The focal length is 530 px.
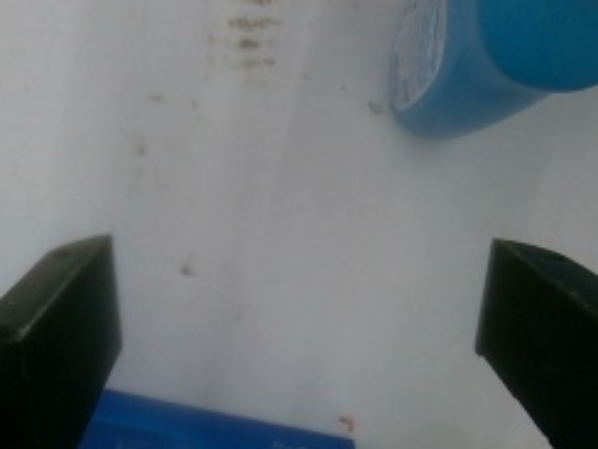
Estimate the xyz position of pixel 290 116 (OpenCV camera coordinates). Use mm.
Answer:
(-6, -61, 308)

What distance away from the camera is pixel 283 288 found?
12.48 inches

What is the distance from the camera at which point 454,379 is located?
0.32 meters

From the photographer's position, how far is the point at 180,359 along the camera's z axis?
0.32 m

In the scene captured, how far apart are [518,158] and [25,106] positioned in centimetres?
28.7

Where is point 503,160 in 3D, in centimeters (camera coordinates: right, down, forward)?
(11.3, -3.5, 31.1)

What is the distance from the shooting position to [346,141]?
30.9 centimetres

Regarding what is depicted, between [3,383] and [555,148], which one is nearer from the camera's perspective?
[3,383]

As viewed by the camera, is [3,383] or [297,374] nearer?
[3,383]

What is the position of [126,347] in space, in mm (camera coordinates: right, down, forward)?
(-108, 77, 321)

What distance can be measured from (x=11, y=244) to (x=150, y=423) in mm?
141

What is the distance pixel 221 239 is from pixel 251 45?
0.366 feet

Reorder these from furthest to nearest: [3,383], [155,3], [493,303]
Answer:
1. [155,3]
2. [493,303]
3. [3,383]

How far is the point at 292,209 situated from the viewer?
0.31 m

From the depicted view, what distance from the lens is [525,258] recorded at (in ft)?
0.32

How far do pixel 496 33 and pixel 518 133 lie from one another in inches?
6.81

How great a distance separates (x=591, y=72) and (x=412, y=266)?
180mm

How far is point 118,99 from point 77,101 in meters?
0.03

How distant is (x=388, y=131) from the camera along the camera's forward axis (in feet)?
1.01

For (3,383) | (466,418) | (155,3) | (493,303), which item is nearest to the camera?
(3,383)

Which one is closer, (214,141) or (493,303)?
(493,303)

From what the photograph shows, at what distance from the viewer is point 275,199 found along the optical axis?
312mm

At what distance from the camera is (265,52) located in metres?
0.30
